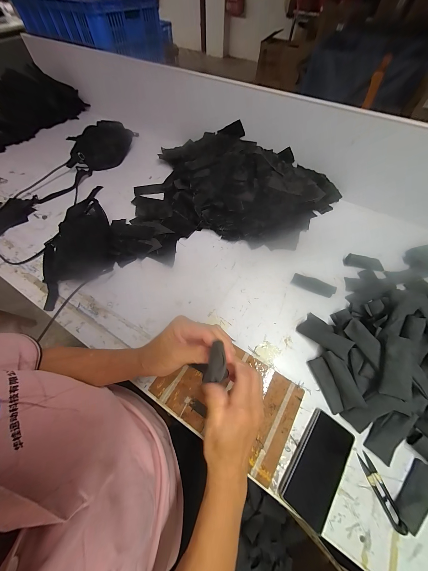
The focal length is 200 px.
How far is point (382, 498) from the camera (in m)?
0.325
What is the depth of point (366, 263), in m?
0.564
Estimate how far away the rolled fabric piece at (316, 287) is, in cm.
52.6
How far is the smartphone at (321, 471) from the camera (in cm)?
34.8
